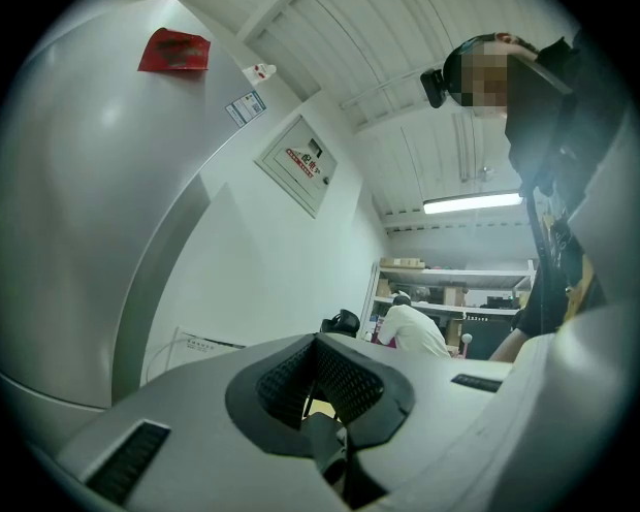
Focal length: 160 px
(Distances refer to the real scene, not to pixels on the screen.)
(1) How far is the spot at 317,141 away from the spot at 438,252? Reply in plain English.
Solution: They're about 9 ft apart.
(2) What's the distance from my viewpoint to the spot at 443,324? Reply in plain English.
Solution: 6 ft.
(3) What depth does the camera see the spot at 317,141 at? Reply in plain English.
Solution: Looks like 3 ft.
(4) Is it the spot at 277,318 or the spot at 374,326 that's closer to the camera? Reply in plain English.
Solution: Looks like the spot at 277,318.
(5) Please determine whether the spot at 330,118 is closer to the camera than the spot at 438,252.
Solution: Yes.
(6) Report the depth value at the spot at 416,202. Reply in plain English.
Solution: It's 7 ft away.
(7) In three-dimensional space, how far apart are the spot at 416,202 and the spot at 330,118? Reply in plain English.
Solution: 6 ft
